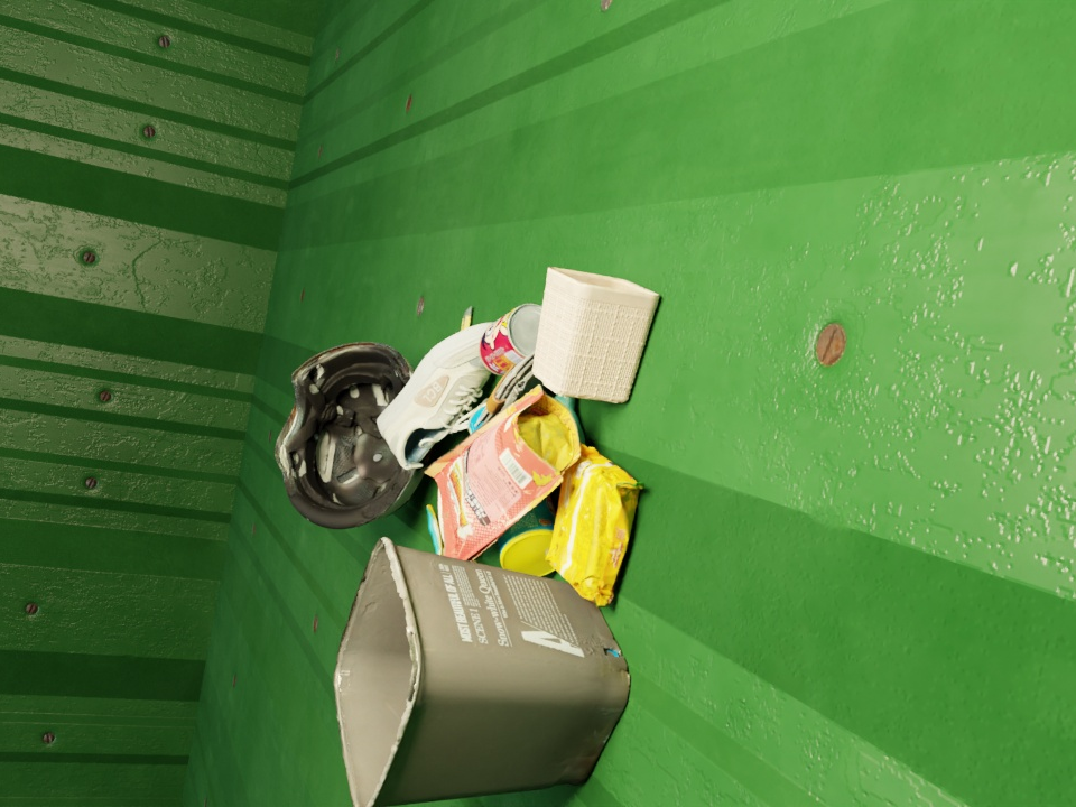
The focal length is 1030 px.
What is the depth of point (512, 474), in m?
1.006
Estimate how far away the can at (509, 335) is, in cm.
118.6
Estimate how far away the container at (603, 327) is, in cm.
99.7
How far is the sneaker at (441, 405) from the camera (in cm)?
131.1
